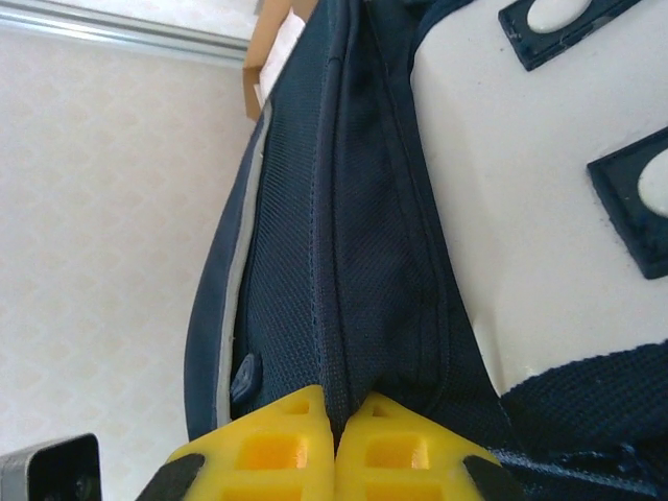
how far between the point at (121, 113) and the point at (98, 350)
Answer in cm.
38.5
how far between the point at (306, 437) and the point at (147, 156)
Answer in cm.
71.9
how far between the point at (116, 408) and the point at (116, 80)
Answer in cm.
53.0
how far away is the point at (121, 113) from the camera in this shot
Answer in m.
0.673
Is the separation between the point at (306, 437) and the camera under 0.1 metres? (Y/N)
Y.
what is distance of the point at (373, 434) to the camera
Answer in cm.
7.0
